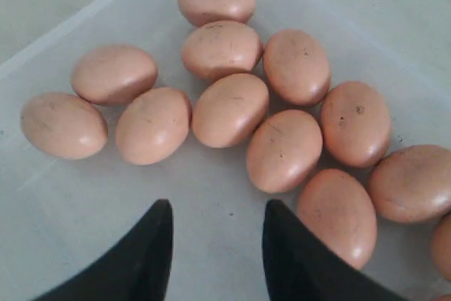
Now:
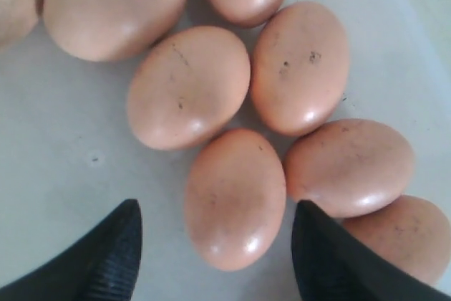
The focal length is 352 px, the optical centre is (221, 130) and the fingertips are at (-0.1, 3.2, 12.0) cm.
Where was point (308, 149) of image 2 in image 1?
[379, 172]
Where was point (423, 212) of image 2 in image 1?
out of view
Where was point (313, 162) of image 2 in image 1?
[386, 179]
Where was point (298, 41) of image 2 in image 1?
[345, 103]
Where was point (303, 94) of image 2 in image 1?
[360, 134]
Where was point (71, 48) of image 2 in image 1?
[209, 141]
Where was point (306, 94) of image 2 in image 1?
[362, 135]
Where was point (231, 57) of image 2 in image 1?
[305, 122]
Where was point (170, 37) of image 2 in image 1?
[264, 122]
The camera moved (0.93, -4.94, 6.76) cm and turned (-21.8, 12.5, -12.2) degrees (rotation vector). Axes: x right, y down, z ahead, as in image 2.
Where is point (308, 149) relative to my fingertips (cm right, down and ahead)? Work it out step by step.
Same point in image 1: (379, 172)
Lens distortion: small
Corrected for the turn = (379, 172) rotated by (21.8, -12.5, 12.2) degrees = (297, 61)
Parallax in y = 61 - 149 = -88 px
Pixels from centre = 61 - 130 = -69 px
Depth = (focal length × move down - pixels from centre × move ahead) / parallax = (352 × (-4.94) - (-69) × 6.76) / (-88) = (-1738.88 - (-466.44)) / (-88) = -1272.44 / (-88) = 14.5 cm
Right of the camera = (x - centre x) × depth / focal length = (308 - 221) × 14.5 / 352 = 3.6 cm
Down from the camera = (y - centre y) × depth / focal length = (149 - 130) × 14.5 / 352 = 0.8 cm
Offset = (right, down, depth) - fingertips = (3.6, 0.8, 14.5) - (-0.1, 3.2, 12.0) = (3.7, -2.4, 2.5) cm
Would closing now pinch that exact spot? no
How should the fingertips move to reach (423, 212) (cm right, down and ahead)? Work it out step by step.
Same point in image 1: out of view, so can't triangulate
Depth by eye ≈ 14.8 cm
Right of the camera = (x - centre x) × depth / focal length = (423 - 221) × 14.8 / 352 = 8.5 cm
Down from the camera = (y - centre y) × depth / focal length = (212 - 130) × 14.8 / 352 = 3.4 cm
Offset = (right, down, depth) - fingertips = (8.5, 3.4, 14.8) - (-0.1, 3.2, 12.0) = (8.6, 0.2, 2.8) cm
Would closing now pinch that exact spot? no
